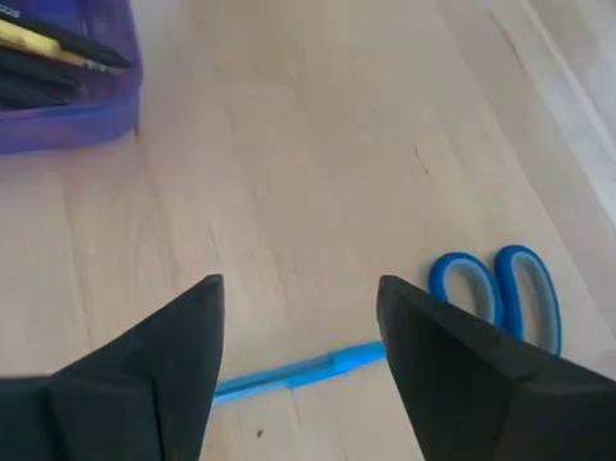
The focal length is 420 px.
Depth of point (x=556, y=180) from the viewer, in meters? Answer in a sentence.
From where the picture was taken, point (x=556, y=180) is about 0.301 meters away.
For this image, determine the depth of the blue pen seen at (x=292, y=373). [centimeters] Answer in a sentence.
The blue pen seen at (x=292, y=373) appears at a camera distance of 19.9 centimeters.
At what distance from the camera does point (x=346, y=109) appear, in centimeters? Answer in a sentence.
From the viewpoint of this photo, point (x=346, y=109) is 26.8 centimeters away.
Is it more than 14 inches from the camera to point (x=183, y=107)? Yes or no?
No
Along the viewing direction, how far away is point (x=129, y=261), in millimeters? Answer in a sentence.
In camera coordinates, point (x=129, y=261) has a depth of 195 millimeters.
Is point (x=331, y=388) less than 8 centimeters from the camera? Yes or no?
No
